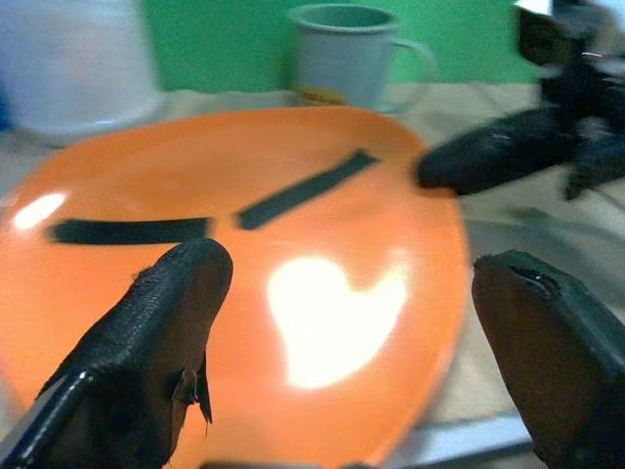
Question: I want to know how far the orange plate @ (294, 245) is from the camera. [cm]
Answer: 21.4 cm.

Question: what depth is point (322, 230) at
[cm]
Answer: 22.3 cm.

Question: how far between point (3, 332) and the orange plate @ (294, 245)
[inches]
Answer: 5.2 in.

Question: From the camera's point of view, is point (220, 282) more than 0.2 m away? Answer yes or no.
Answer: No.

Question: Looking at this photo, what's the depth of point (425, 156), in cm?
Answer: 23.1 cm.

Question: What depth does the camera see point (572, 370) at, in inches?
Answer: 2.6 in.

